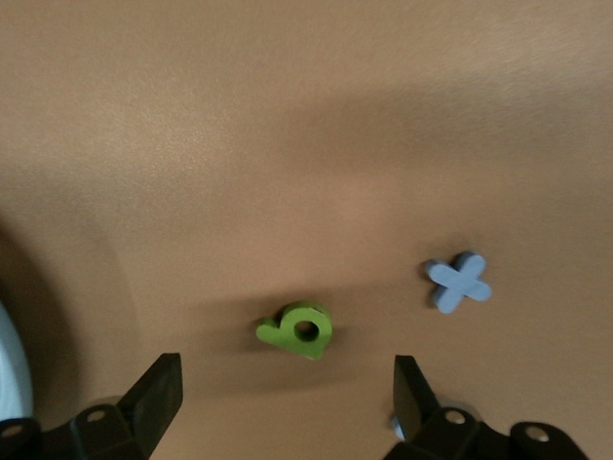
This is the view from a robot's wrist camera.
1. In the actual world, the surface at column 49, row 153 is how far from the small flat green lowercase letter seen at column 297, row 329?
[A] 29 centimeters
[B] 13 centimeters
B
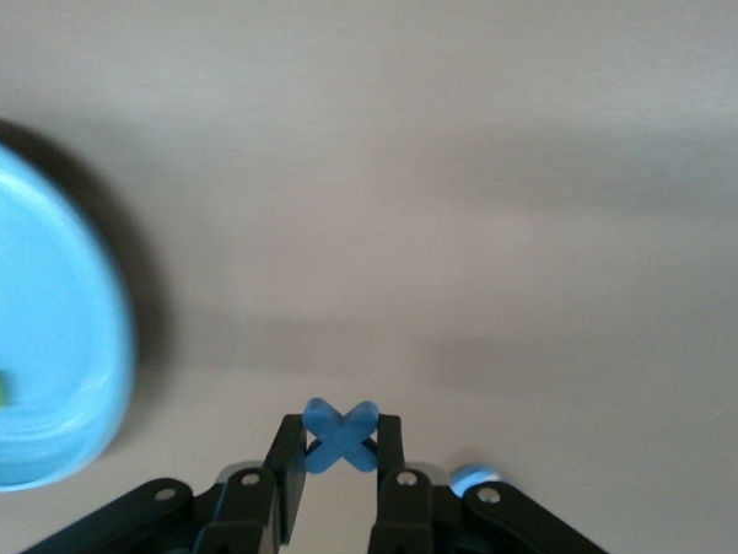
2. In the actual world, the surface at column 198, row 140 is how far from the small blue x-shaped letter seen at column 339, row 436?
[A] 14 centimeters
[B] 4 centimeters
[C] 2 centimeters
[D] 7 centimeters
A
